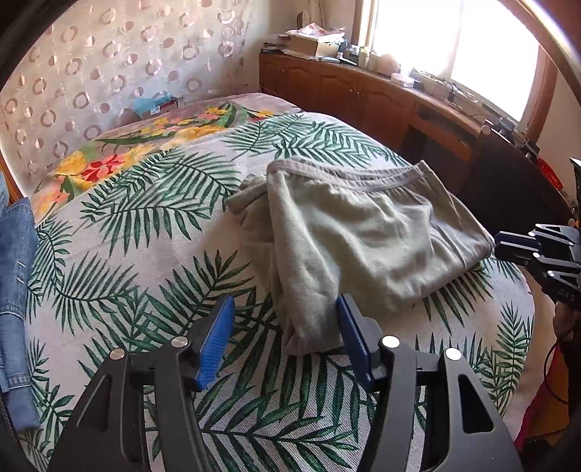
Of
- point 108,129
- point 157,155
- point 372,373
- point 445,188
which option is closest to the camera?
point 372,373

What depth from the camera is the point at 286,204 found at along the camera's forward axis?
13.2cm

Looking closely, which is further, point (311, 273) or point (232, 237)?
point (232, 237)

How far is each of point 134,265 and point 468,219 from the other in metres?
0.308

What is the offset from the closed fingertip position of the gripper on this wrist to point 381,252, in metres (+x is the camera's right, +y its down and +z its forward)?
(0.062, -0.030, 0.005)

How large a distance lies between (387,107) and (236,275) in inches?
51.92

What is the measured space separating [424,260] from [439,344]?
0.064 metres

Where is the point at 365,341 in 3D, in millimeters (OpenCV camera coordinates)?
(30, 36, 75)

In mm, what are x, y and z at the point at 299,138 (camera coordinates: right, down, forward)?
(18, -139, 271)

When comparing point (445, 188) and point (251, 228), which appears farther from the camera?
point (445, 188)

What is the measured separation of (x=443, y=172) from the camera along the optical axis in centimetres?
104.0

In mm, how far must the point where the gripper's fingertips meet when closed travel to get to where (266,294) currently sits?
20

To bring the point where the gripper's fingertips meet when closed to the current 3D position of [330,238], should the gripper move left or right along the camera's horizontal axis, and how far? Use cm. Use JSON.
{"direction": "right", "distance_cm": 2.7}

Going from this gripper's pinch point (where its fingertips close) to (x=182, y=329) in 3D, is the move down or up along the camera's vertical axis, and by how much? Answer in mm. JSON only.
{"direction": "down", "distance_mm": 20}

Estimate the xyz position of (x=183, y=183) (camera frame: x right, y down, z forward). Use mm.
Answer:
(-105, -63, 210)

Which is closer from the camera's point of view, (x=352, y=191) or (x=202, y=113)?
(x=352, y=191)

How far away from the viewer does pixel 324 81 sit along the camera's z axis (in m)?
1.223

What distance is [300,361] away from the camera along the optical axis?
0.398 feet

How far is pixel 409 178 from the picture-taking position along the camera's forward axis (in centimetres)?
19.2

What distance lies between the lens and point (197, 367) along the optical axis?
6.6cm

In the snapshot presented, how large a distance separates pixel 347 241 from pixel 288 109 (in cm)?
110.6

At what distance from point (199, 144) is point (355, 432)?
329 millimetres

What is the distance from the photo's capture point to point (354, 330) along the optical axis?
0.277 ft

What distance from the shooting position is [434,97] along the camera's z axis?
908 millimetres

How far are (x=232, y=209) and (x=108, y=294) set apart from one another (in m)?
0.122

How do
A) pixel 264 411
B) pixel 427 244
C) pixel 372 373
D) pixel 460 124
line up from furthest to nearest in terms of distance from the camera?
1. pixel 460 124
2. pixel 427 244
3. pixel 264 411
4. pixel 372 373

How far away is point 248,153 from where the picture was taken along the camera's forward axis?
0.795ft
